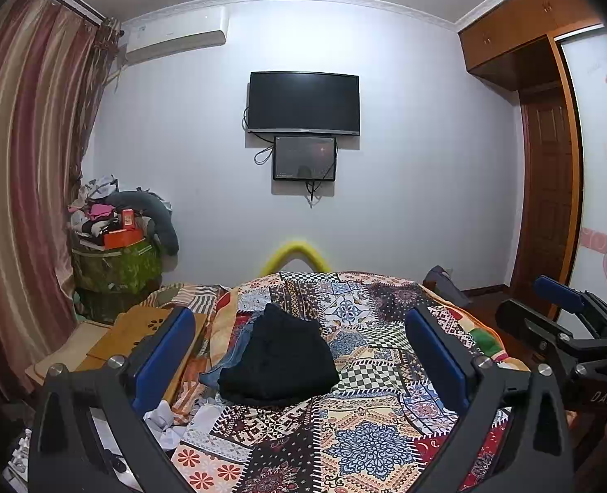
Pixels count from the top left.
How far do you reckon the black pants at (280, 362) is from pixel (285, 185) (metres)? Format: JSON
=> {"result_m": 1.26}
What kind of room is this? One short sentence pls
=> It looks like a bedroom, with a bed under a patterned patchwork-style cover.
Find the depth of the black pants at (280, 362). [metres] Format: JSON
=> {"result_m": 0.59}
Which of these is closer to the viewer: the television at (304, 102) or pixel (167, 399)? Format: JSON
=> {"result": "pixel (167, 399)"}
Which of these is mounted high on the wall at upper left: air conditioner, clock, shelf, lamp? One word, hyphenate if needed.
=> Air-conditioner
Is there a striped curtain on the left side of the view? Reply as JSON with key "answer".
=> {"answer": "yes"}
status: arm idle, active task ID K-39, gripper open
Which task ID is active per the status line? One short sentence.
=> The active task ID is K-39.
